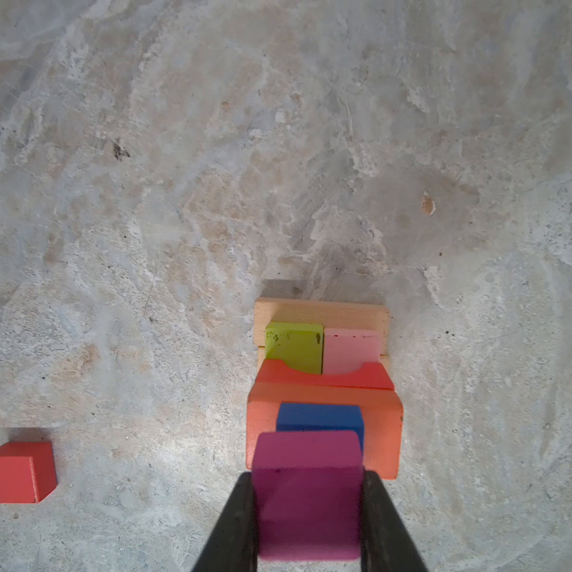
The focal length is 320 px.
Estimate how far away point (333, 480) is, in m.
0.087
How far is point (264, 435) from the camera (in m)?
0.098
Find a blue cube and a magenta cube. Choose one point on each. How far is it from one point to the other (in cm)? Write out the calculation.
Blue cube: at (319, 418), depth ≈ 11.3 cm
Magenta cube: at (308, 495), depth ≈ 8.7 cm
Difference across the image ≈ 1.2 cm
Depth difference = 11.3 − 8.7 = 2.6 cm
Total distance = √(difference across the image² + depth difference²) = √(1.2² + 2.6²) = 2.9 cm
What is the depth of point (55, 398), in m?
0.205
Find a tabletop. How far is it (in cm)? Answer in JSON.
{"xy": [563, 197], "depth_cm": 17.9}
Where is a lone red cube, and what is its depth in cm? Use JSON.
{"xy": [20, 472], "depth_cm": 19.7}
